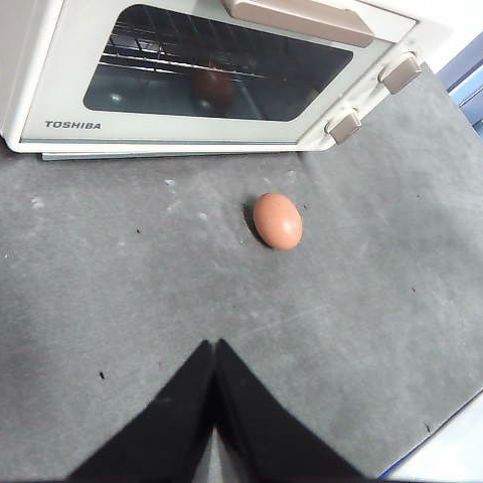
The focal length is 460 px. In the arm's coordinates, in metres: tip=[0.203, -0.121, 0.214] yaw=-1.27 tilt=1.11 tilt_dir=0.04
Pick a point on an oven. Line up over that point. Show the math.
Oven: pixel (26, 70)
Where the gripper would land: below the picture
Gap right in the picture ≈ -0.084 m
Gap up in the picture ≈ 0.195 m
Picture right, in the arm's axes = (cos(yaw), sin(yaw)) = (cos(-1.27), sin(-1.27)) = (0.296, -0.955)
Picture up, in the arm's axes = (-sin(yaw), cos(yaw)) = (0.955, 0.296)
Move = gap right · picture right + gap up · picture up = -0.084 · (0.296, -0.955) + 0.195 · (0.955, 0.296) = (0.161, 0.138) m
Target = tip + move = (0.203, -0.121) + (0.161, 0.138) = (0.364, 0.017) m
Distance to move = √(0.161² + 0.138²) = 0.212 m
Lined up to begin with (within 0.02 m)? 0.212 ≥ 0.02, so no
